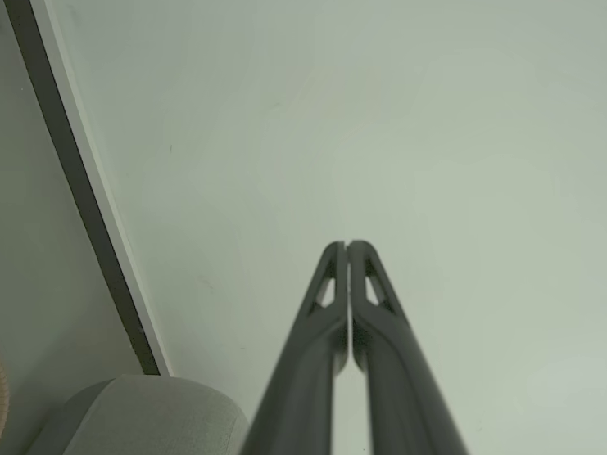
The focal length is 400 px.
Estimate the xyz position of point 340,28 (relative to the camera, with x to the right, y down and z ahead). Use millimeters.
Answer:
(52, -282, 555)

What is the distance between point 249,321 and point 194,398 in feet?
0.762

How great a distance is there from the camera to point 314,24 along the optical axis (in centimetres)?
55.7

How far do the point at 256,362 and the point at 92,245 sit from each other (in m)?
0.438

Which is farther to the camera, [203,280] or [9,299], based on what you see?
[203,280]

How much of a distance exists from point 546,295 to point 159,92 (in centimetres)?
80.3

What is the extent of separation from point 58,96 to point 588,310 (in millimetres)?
1052

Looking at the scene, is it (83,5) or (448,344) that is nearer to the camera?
(83,5)

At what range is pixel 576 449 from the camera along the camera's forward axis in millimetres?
1028

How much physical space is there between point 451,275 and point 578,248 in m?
0.237

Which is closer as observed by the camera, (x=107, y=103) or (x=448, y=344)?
(x=107, y=103)

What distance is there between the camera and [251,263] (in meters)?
0.797

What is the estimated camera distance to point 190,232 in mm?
774

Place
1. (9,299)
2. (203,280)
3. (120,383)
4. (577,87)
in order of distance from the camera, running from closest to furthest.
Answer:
1. (577,87)
2. (9,299)
3. (120,383)
4. (203,280)

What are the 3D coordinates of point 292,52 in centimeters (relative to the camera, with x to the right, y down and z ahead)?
(-1.5, -25.6, 58.1)

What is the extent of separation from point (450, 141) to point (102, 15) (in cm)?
55.2

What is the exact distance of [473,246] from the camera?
0.722 meters

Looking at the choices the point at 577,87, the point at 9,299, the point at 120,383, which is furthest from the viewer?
the point at 120,383

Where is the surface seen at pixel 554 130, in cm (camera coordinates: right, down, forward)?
(39.5, -15.3, 59.1)

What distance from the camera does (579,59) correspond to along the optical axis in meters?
0.532

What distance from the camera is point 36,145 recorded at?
26.19 inches

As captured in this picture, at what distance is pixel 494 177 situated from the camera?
0.645m

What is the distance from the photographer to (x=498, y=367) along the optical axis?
2.903 ft
